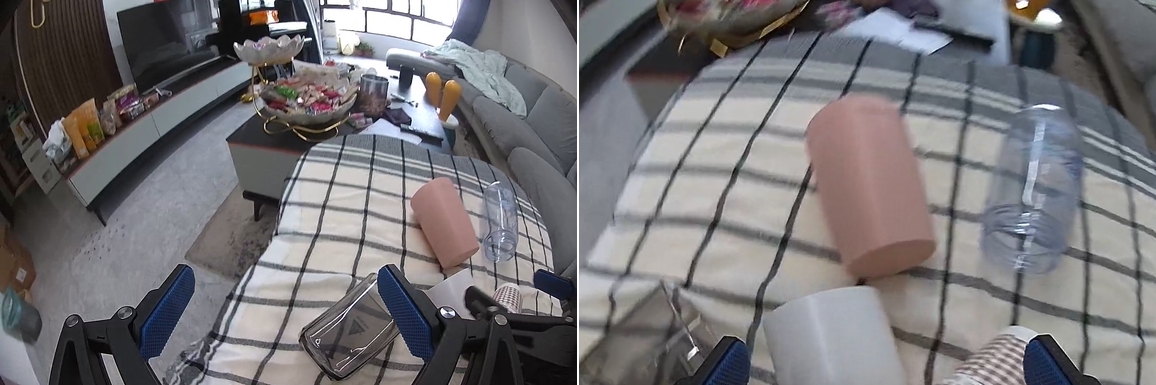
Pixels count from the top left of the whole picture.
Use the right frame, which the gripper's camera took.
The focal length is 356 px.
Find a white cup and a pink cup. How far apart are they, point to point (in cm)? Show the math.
White cup: at (837, 360), depth: about 15.3 cm
Pink cup: at (870, 190), depth: about 20.0 cm
Offset in the image plane: about 8.4 cm
Depth offset = 20.0 - 15.3 = 4.7 cm
Distance = sqrt(offset in the image plane^2 + depth offset^2) = sqrt(8.4^2 + 4.7^2) = 9.6 cm
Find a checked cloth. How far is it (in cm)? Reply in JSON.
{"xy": [743, 213], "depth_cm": 24.9}
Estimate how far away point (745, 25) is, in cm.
42.5
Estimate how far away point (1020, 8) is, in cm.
95.3
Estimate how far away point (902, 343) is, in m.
0.21
